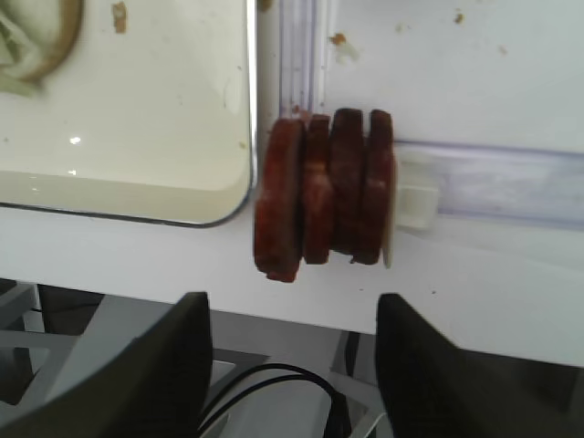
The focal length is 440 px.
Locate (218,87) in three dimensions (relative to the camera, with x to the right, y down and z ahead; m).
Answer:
(-0.035, -0.055, 0.207)

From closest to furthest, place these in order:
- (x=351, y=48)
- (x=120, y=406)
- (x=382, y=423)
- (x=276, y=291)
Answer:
(x=120, y=406) → (x=351, y=48) → (x=276, y=291) → (x=382, y=423)

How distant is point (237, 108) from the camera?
209 millimetres

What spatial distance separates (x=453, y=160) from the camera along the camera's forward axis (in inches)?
7.90

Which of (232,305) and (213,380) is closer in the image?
(232,305)

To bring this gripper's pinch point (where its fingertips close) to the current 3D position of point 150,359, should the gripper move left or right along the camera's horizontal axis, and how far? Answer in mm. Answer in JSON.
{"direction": "left", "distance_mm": 27}

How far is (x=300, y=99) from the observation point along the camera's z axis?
20.4cm

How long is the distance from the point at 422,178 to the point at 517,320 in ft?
0.35

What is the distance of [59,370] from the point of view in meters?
0.48

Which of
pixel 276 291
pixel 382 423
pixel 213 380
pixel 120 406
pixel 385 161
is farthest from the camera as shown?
pixel 213 380

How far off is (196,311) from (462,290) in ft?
0.52

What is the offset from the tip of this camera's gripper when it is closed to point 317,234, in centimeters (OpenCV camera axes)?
(0.8, -2.2, 4.2)

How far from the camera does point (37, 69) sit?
20.7cm

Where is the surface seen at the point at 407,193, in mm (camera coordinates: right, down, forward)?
(42, -4, 164)

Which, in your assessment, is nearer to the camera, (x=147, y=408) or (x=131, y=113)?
(x=147, y=408)

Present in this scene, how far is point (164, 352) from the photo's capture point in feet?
0.28

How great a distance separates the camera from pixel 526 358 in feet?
0.75

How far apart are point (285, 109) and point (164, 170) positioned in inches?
2.75

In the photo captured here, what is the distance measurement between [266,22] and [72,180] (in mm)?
130

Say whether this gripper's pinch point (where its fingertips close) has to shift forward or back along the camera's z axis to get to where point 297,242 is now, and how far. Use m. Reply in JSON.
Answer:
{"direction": "forward", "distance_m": 0.043}

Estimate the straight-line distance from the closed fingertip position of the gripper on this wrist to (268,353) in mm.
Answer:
384

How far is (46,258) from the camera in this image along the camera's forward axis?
0.26 m

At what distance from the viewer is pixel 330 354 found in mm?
487

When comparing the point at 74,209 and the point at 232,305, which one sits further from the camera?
the point at 232,305

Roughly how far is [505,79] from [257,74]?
10.6 centimetres

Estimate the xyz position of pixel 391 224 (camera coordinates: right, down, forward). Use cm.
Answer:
(3.5, 0.7, 16.1)

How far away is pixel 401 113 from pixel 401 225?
0.188 feet
